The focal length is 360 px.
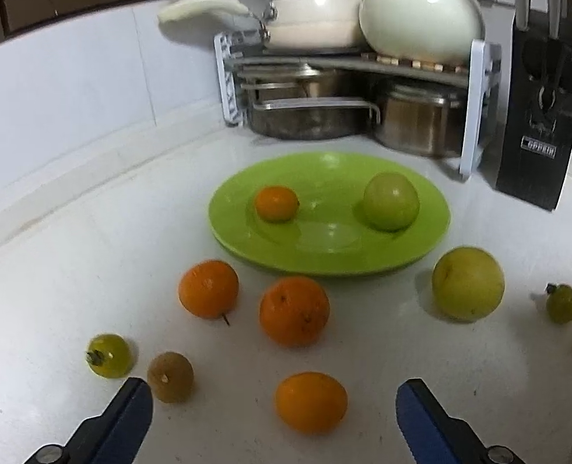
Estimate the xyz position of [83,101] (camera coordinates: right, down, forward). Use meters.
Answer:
(-0.269, -0.188, 0.410)

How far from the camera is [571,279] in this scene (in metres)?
0.241

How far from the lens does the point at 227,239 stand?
27.8 centimetres

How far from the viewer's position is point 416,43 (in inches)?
13.41

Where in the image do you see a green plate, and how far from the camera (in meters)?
[430,232], 0.275 meters

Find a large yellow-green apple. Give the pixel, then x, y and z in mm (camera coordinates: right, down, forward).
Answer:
(469, 283), at (110, 27, 194)

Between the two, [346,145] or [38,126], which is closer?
[38,126]

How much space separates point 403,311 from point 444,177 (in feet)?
0.787

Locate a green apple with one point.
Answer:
(390, 201)

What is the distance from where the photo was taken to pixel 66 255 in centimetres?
31.8

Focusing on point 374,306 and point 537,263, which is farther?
point 537,263

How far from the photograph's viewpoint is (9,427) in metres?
0.156

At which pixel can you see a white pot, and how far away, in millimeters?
(421,17), 317 millimeters

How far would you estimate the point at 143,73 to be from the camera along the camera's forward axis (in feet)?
1.529

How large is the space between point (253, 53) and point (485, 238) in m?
0.415

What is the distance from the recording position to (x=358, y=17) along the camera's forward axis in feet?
1.415

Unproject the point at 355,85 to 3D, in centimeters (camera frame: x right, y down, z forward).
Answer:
(9.9, -21.2, 47.9)

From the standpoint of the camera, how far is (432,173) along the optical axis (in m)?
0.412

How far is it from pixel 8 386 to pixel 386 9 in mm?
499

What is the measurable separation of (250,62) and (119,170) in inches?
9.62

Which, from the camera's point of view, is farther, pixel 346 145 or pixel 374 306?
pixel 346 145

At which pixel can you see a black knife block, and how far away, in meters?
(543,107), 0.295 meters
